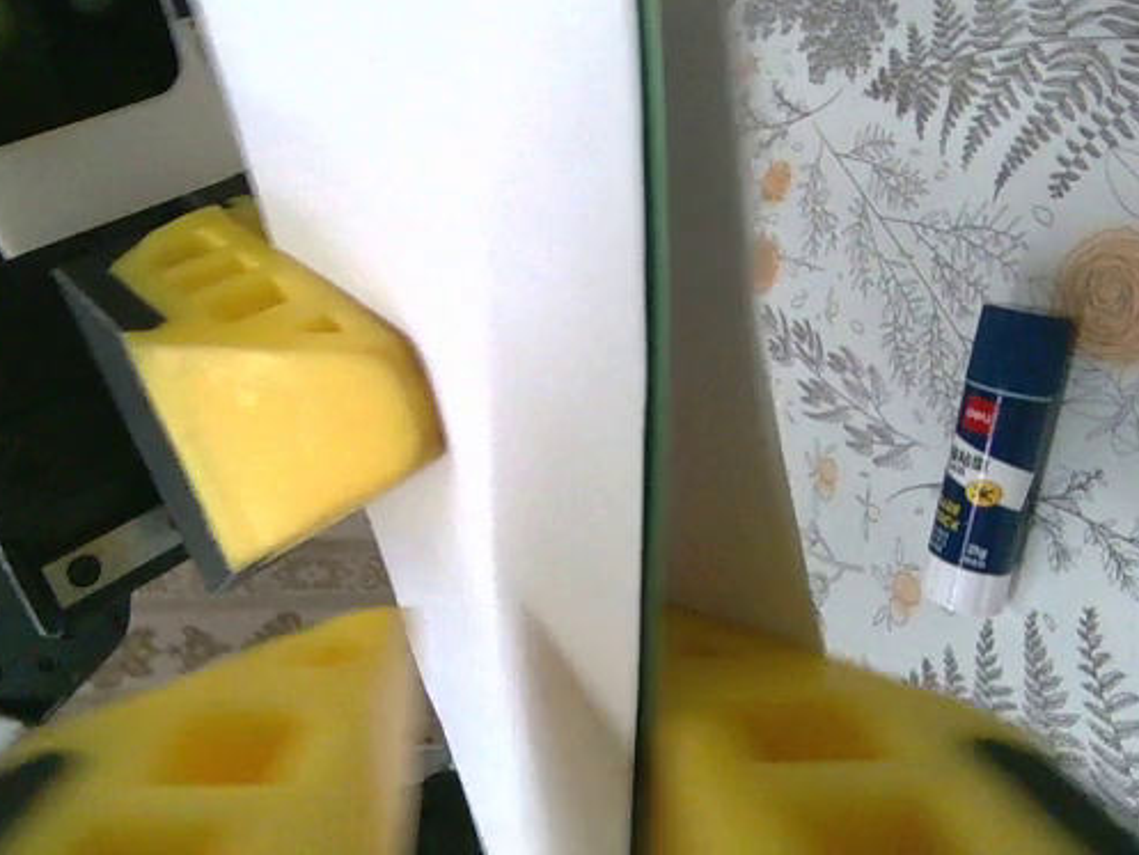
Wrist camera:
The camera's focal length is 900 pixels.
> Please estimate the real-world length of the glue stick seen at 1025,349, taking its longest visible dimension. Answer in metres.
0.095 m
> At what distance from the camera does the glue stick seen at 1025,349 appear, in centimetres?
26.6 cm
